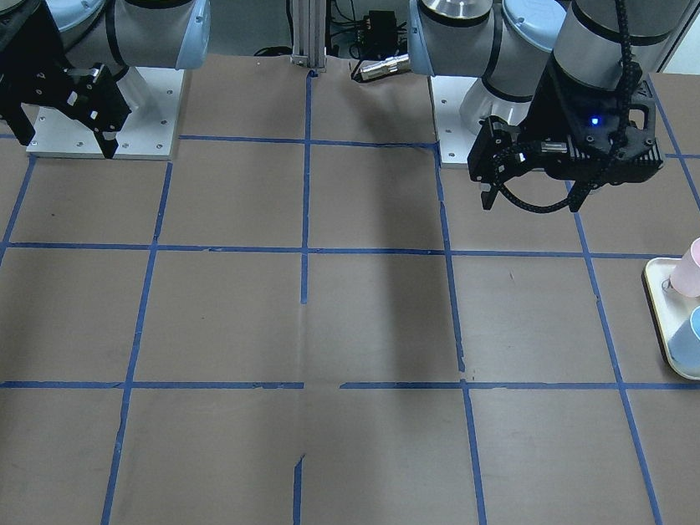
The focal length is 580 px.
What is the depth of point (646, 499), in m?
0.797
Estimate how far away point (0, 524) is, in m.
0.741
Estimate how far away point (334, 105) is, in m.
1.148
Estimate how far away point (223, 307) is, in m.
0.912
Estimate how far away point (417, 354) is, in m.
0.881
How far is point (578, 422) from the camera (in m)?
0.844
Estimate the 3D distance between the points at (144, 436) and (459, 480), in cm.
43.7
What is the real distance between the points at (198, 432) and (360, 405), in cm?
23.1
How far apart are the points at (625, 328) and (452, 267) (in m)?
0.287
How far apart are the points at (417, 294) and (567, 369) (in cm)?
25.5
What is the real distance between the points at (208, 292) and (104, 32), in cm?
43.6
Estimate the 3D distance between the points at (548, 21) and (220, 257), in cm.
64.7
